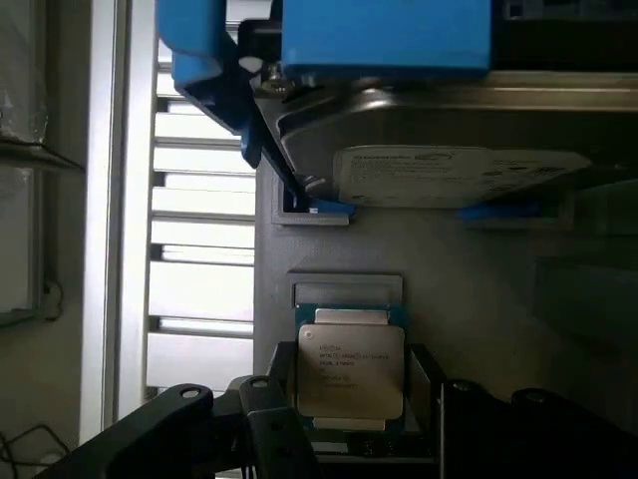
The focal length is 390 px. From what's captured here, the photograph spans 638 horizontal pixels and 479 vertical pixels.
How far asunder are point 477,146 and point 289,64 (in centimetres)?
4.7

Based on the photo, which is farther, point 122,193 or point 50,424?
point 50,424

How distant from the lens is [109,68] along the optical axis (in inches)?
8.24

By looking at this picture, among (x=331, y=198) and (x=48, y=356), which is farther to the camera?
(x=48, y=356)

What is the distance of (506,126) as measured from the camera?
66mm

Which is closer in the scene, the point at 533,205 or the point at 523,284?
the point at 533,205

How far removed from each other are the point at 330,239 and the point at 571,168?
0.397 feet

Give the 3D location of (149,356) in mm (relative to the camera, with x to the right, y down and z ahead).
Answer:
(-94, 62, 216)

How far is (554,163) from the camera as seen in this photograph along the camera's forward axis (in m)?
0.092

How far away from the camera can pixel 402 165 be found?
99 millimetres

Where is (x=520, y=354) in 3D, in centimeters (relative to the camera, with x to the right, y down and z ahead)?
(10.4, 5.7, 19.9)

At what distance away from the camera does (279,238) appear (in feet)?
0.669

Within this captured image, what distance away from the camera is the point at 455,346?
20.1 cm

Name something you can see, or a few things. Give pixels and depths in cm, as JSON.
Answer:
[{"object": "upright hard drive", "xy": [450, 164], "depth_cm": 9.6}, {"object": "cpu", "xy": [352, 371], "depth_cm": 14.4}, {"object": "grey fixture", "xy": [498, 299], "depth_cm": 19.9}]

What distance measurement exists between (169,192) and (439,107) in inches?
7.25

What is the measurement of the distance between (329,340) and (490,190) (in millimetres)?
78

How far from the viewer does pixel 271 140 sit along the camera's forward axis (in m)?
0.090

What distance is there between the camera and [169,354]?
8.50 inches
